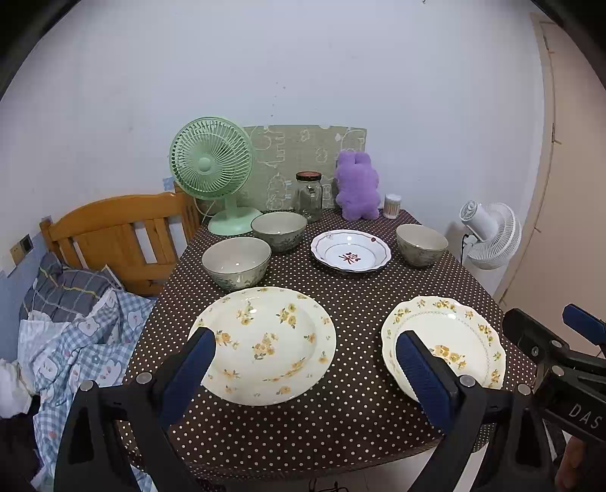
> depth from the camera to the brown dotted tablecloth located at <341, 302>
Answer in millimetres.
402
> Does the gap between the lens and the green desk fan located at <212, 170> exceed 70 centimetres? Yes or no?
no
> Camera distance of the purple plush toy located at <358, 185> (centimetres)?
65.0
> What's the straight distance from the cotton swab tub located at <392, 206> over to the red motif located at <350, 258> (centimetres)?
30.8
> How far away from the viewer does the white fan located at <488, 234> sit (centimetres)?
67.7
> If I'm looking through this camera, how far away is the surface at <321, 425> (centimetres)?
22.3
